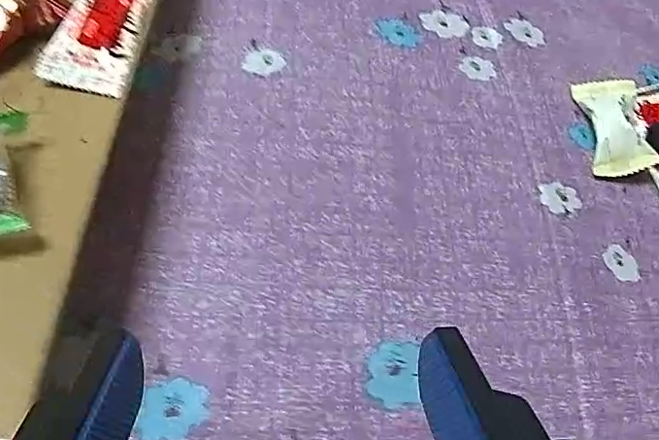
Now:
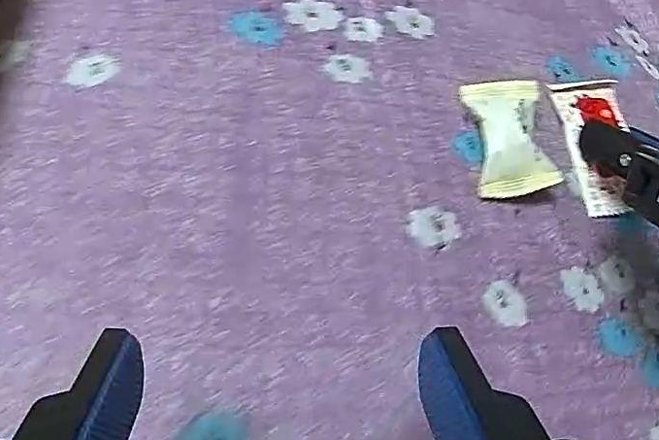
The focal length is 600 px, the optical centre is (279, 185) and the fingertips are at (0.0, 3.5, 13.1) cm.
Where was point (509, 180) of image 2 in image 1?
[617, 161]
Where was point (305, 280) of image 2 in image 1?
[459, 236]
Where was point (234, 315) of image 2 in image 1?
[404, 262]
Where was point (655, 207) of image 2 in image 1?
out of view
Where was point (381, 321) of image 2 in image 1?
[524, 272]
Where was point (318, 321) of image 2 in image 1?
[473, 270]
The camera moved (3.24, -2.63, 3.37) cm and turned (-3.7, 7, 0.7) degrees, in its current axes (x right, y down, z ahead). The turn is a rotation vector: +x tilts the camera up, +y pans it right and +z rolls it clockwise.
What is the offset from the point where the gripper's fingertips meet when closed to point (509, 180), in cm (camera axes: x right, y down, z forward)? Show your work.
In image 1: (617, 161)
Lens distortion: significant, but it mostly cancels in the depth
Without the rotation = (617, 161) rotated by (3.7, -7, -0.7) degrees = (527, 121)
Disparity in y = 121 - 180 = -59 px
Pixels from centre = 121 - 185 = -64 px
Depth = (focal length · move down - pixels from centre · move ahead) / disparity = (600 · (-2.63) - (-64) · 3.37) / (-59) = (-1578 - (-215.68)) / (-59) = -1362.32 / (-59) = 23.1 cm
Right of the camera ≈ 9.3 cm
Down from the camera ≈ -0.2 cm
From the fingertips = (right, down, depth) - fingertips = (9.3, -0.2, 23.1) - (0.0, 3.5, 13.1) = (9.3, -3.7, 10.0) cm
Would closing now pinch that exact spot? no
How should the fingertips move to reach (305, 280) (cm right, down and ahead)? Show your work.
In image 1: (459, 236)
Lens distortion: small
Without the rotation = (459, 236) rotated by (3.7, -7, -0.7) degrees = (381, 195)
Disparity in y = 195 - 280 = -85 px
Pixels from centre = 195 - 185 = 10 px
Depth = (focal length · move down - pixels from centre · move ahead) / disparity = (600 · (-2.63) - 10 · 3.37) / (-85) = (-1578 - 33.7) / (-85) = -1611.7 / (-85) = 19.0 cm
Right of the camera = (x - centre x) · depth / focal length = (305 - 279) · 19.0 / 600 = 0.8 cm
Down from the camera = (y - centre y) · depth / focal length = (280 - 185) · 19.0 / 600 = 3.0 cm
From the fingertips = (right, down, depth) - fingertips = (0.8, 3.0, 19.0) - (0.0, 3.5, 13.1) = (0.8, -0.5, 5.9) cm
Would closing now pinch that exact spot? no
